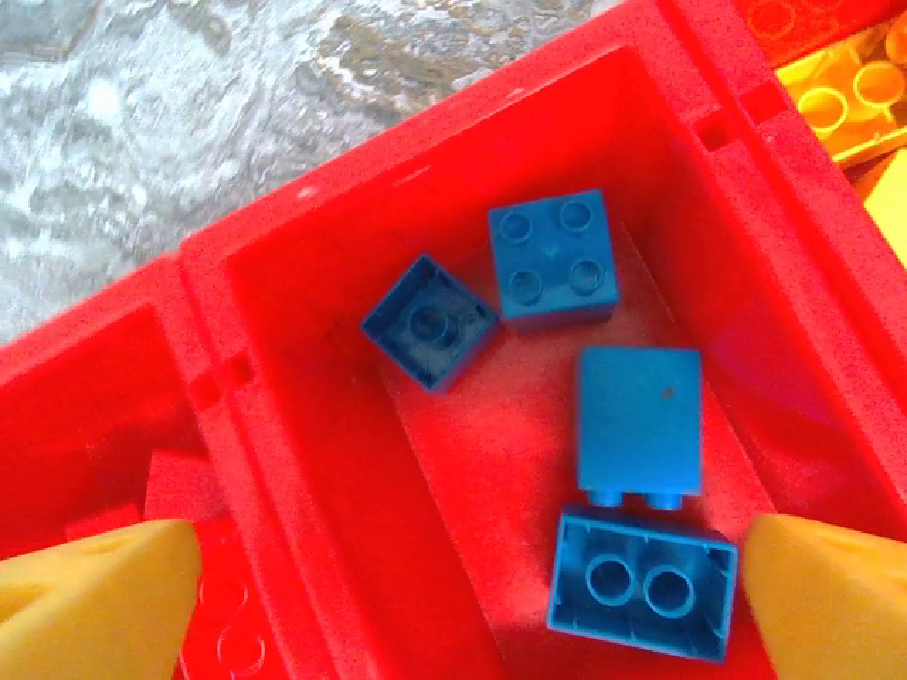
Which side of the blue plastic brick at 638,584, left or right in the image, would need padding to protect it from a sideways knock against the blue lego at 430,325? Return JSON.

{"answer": "left"}

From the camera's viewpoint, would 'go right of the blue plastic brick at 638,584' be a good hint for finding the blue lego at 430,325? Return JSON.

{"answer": "no"}

